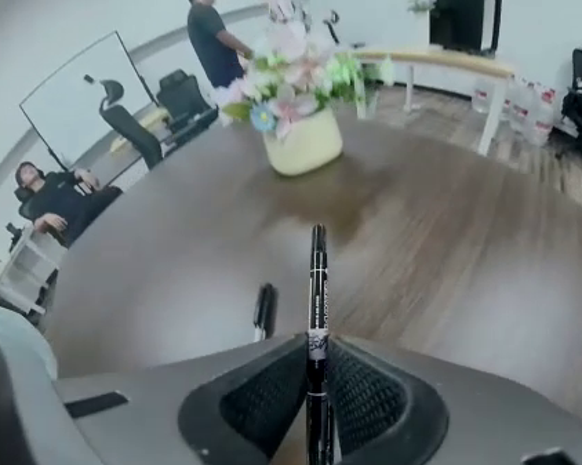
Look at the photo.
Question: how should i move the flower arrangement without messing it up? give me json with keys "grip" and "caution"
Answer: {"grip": "hold the pot around its sides and keep it upright", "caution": "don't pull on the flowers or squeeze the petals"}

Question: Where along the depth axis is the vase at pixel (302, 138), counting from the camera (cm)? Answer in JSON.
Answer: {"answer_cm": 28.7}

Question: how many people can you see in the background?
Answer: there are two people in the background.

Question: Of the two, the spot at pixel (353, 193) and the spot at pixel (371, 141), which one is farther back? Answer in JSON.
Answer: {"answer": "spot at pixel (371, 141)"}

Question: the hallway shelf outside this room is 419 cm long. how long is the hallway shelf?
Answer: the hallway shelf is 419 cm long.

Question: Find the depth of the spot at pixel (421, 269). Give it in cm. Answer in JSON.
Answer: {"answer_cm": 18.0}

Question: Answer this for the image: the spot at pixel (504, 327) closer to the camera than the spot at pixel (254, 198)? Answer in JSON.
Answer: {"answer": true}

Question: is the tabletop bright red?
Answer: no, it's brown.

